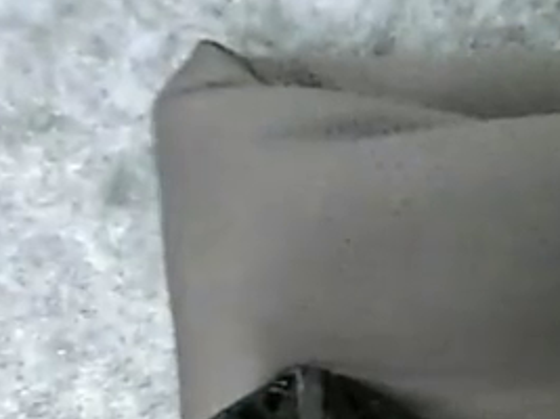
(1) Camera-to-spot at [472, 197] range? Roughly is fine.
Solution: 12 cm
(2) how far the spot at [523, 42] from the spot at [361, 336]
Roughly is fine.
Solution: 5 cm
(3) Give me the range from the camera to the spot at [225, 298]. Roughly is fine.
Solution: 13 cm
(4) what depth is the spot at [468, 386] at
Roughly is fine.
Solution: 13 cm
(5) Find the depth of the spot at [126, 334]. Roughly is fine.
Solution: 14 cm
